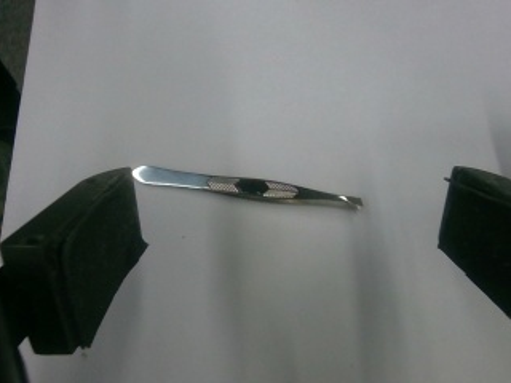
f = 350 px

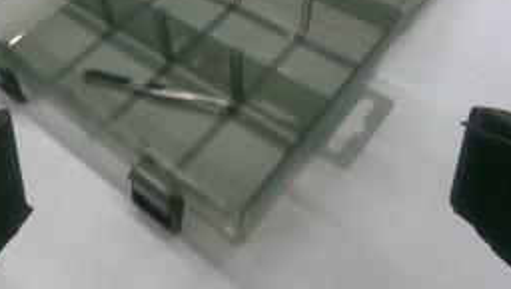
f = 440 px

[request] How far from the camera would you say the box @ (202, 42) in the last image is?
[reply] 21.4 centimeters
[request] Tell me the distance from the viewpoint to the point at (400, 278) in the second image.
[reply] 18.7 centimeters
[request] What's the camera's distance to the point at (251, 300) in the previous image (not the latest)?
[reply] 12.2 centimeters
